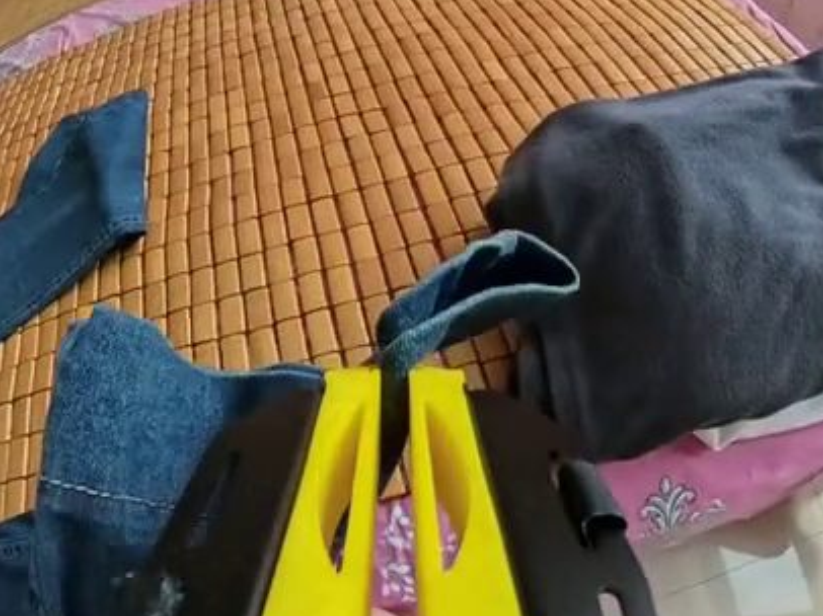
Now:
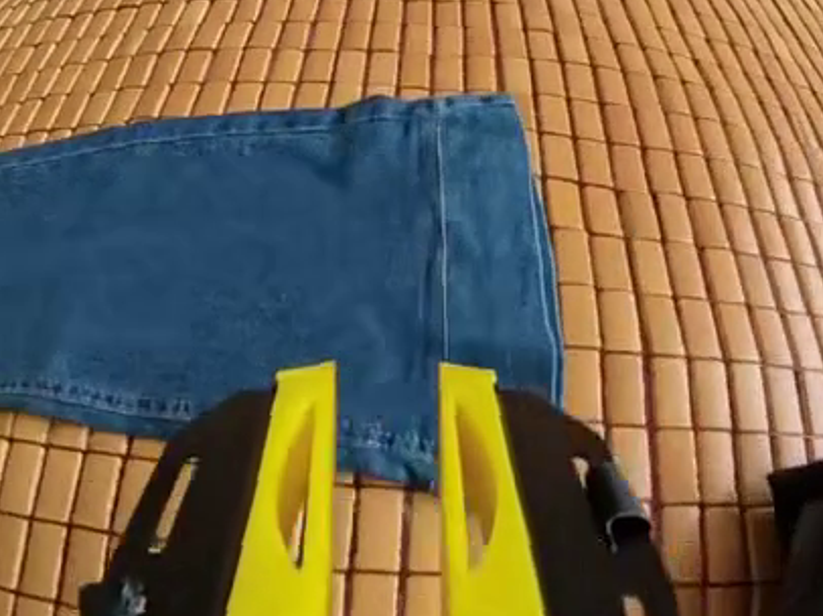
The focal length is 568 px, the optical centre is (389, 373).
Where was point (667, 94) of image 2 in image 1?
[407, 47]
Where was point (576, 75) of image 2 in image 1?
[348, 59]
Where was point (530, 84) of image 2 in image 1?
[321, 75]
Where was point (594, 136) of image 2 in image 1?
[363, 87]
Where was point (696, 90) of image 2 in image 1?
[427, 37]
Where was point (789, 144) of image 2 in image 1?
[497, 42]
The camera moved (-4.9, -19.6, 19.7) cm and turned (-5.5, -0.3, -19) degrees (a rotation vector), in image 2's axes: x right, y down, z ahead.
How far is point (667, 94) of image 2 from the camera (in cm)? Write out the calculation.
Same point in image 1: (407, 47)
Lens distortion: too large to triangulate
Depth by eye ≈ 35.5 cm
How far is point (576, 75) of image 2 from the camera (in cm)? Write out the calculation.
Same point in image 1: (348, 59)
Lens distortion: too large to triangulate
Depth by eye ≈ 36.2 cm
